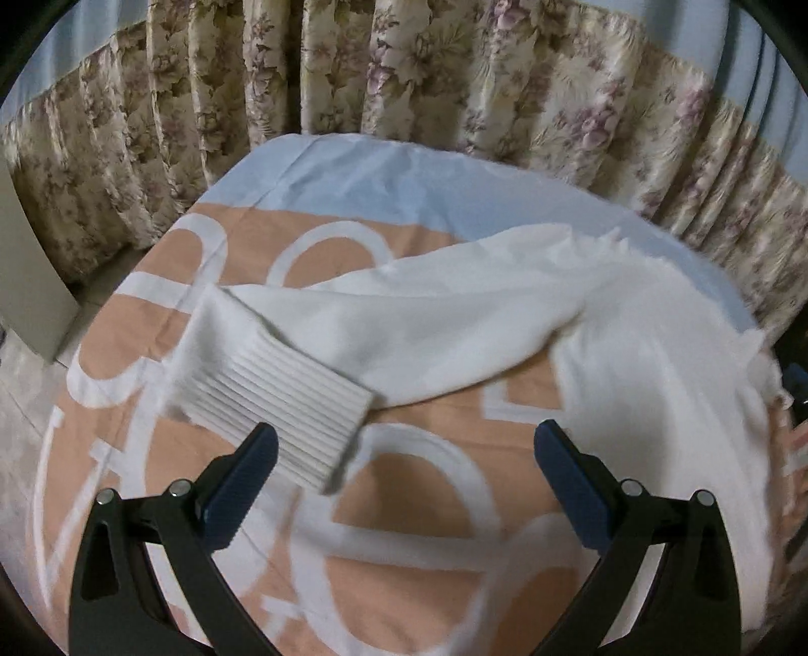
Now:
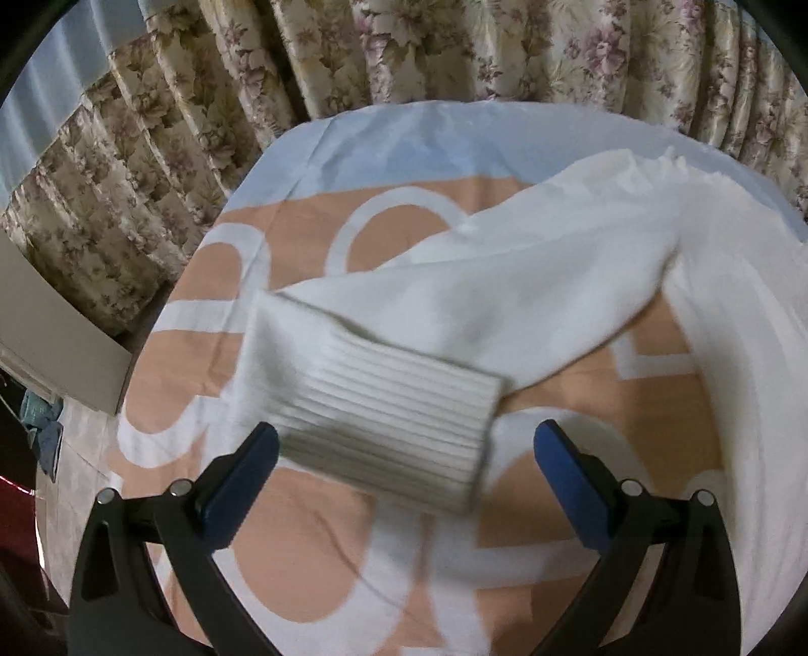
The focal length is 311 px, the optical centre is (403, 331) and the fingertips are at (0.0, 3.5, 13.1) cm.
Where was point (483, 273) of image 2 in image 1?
[384, 309]
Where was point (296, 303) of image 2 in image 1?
[236, 301]
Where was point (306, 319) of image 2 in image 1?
[241, 316]
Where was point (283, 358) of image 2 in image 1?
[216, 342]
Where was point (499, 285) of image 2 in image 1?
[396, 321]
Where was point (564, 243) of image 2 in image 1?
[464, 298]
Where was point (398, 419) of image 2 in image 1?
[290, 407]
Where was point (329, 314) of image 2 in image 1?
[259, 316]
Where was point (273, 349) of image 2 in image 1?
[211, 334]
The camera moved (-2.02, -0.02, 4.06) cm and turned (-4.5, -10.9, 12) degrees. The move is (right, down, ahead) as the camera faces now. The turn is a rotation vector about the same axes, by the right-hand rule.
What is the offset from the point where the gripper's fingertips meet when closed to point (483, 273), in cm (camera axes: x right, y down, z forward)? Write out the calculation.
In image 1: (384, 309)
Lens distortion: small
Corrected for the turn = (384, 309) rotated by (4.5, 10.9, -12) degrees = (436, 282)
Parallax in x = 436 − 483 = -47 px
Pixels from centre = 436 − 403 = 33 px
Depth = (focal length × move right − pixels from centre × move ahead) / parallax = (311 × (-2.02) − 33 × 4.06) / (-47) = (-628.22 − 133.98) / (-47) = -762.2 / (-47) = 16.2 cm
Right of the camera ≈ 4.3 cm
Down from the camera ≈ -3.2 cm
From the fingertips = (right, down, depth) − fingertips = (4.3, -3.2, 16.2) − (0.0, 3.5, 13.1) = (4.3, -6.7, 3.1) cm
If I closed now, would that point be between the fingertips? no
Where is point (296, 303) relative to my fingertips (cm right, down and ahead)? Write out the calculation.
In image 1: (236, 301)
Lens distortion: too large to triangulate
Depth by eye ≈ 16.4 cm
Right of the camera ≈ -5.9 cm
Down from the camera ≈ -1.6 cm
From the fingertips = (right, down, depth) − fingertips = (-5.9, -1.6, 16.4) − (0.0, 3.5, 13.1) = (-5.9, -5.1, 3.3) cm
If I closed now, would that point be between the fingertips? no
